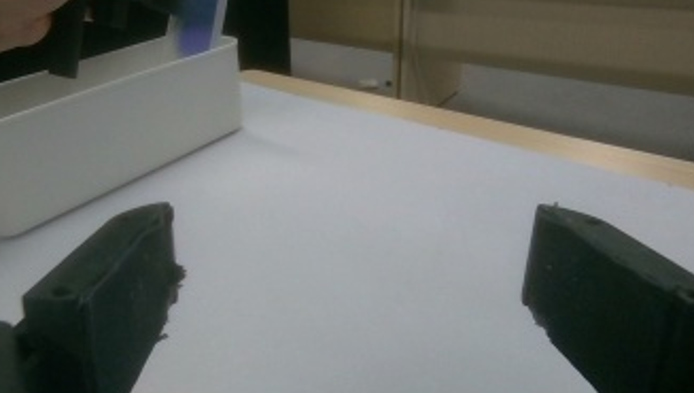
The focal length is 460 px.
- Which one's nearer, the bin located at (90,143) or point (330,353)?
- Point (330,353).
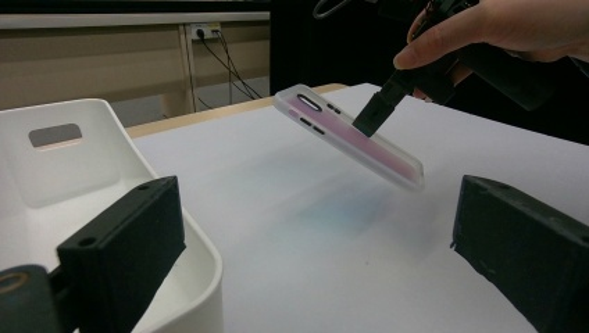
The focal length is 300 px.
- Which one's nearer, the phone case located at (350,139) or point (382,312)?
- Point (382,312).
